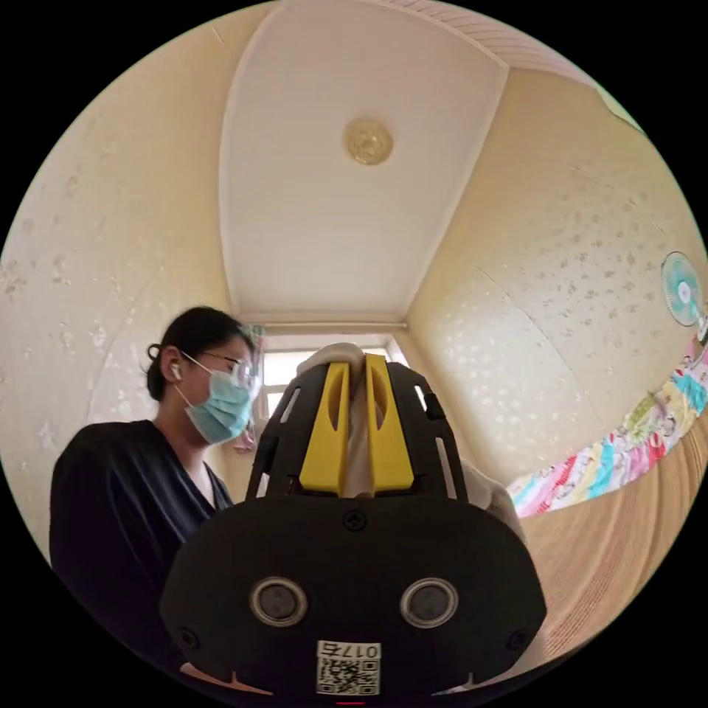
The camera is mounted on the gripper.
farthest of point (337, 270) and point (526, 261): Point (337, 270).
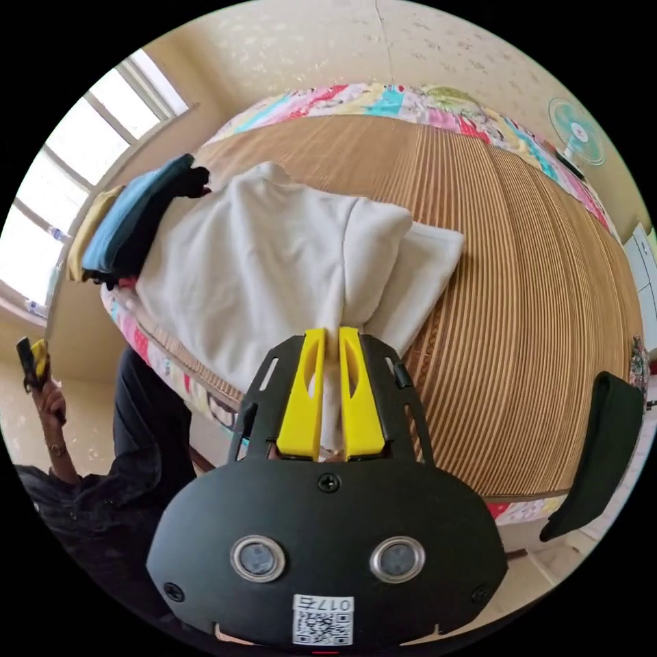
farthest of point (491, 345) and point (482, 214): Point (482, 214).
